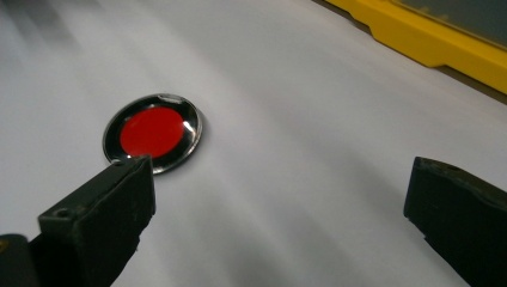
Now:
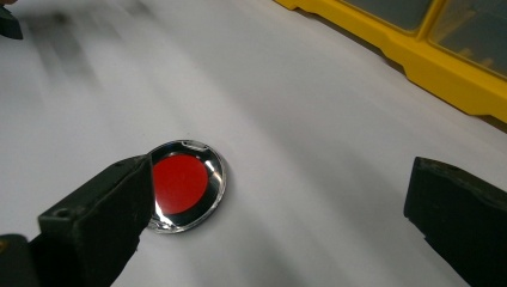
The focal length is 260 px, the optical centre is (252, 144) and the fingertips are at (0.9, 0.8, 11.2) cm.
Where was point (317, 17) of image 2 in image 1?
out of view
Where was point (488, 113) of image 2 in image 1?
[444, 63]
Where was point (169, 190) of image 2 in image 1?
[146, 138]
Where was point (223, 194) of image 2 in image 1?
[198, 141]
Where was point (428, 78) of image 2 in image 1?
[392, 35]
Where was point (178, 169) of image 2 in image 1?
[154, 120]
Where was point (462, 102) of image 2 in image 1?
[421, 55]
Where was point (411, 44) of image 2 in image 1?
[376, 4]
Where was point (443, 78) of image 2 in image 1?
[405, 34]
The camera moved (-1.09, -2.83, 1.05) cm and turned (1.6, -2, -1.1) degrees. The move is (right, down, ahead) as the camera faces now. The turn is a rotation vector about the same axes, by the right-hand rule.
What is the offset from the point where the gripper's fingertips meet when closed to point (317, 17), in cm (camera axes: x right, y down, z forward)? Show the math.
Match in image 1: out of view, so can't triangulate
Estimated depth ≈ 26.1 cm
Right of the camera = (x - centre x) × depth / focal length = (317 - 252) × 26.1 / 260 = 6.5 cm
Down from the camera = (y - centre y) × depth / focal length = (17 - 144) × 26.1 / 260 = -12.7 cm
Offset = (right, down, depth) - fingertips = (6.5, -12.7, 26.1) - (0.9, 0.8, 11.2) = (5.6, -13.5, 14.9) cm
Is that point where the fingertips would close? no
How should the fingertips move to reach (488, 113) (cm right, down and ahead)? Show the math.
Match in image 1: (444, 63)
Lens distortion: small
With the camera's turn undone = (444, 63) rotated by (-1.6, 2, 1.1) degrees = (458, 73)
Disparity in y = 73 - 113 = -40 px
Pixels from centre = 73 - 144 = -71 px
Depth = (focal length × move down - pixels from centre × move ahead) / disparity = (260 × (-2.83) - (-71) × 1.05) / (-40) = (-735.8 - (-74.55)) / (-40) = -661.25 / (-40) = 16.5 cm
Right of the camera = (x - centre x) × depth / focal length = (488 - 252) × 16.5 / 260 = 15.0 cm
Down from the camera = (y - centre y) × depth / focal length = (113 - 144) × 16.5 / 260 = -2.0 cm
Offset = (right, down, depth) - fingertips = (15.0, -2.0, 16.5) - (0.9, 0.8, 11.2) = (14.1, -2.8, 5.3) cm
Is that point where the fingertips would close? no
